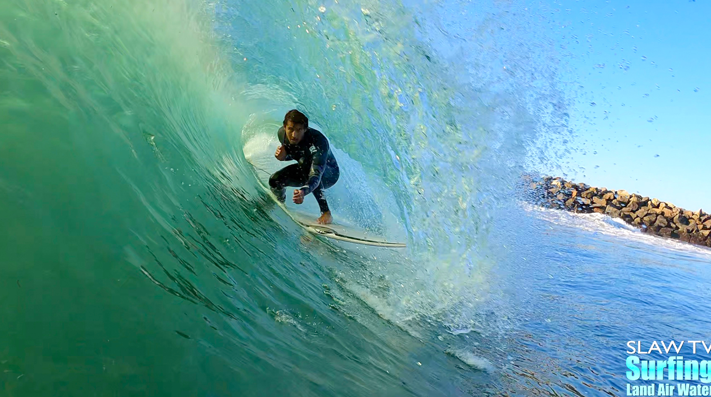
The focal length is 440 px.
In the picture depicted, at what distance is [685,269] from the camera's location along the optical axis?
14323 mm

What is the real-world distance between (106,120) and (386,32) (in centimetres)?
287

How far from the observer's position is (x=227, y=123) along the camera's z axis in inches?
235

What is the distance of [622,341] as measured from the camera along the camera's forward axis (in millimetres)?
5654

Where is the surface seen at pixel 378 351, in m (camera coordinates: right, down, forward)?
(0.17, 1.15, 3.33)

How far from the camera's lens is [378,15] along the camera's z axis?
15.0 feet

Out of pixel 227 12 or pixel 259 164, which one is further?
pixel 259 164

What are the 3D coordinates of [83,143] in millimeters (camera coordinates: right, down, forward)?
(-1743, -353, 2830)

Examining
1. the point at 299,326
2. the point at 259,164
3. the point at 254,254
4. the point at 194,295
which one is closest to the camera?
the point at 194,295

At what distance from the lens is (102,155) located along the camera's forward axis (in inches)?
115

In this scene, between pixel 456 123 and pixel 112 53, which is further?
pixel 456 123

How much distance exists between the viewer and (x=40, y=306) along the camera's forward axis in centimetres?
200

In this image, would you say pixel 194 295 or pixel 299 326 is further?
pixel 299 326

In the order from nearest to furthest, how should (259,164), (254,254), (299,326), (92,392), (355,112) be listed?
(92,392), (299,326), (254,254), (355,112), (259,164)

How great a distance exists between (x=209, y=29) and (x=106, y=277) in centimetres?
396

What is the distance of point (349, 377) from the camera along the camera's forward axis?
2.81m

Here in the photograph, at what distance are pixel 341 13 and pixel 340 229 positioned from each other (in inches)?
95.1

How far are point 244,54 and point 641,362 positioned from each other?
613 centimetres

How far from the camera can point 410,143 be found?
4877mm

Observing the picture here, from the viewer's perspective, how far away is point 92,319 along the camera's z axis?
6.80 ft

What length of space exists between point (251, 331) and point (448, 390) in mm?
1568

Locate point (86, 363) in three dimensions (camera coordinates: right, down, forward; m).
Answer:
(-1.15, 0.71, 1.89)

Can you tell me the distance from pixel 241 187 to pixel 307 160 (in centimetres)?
77
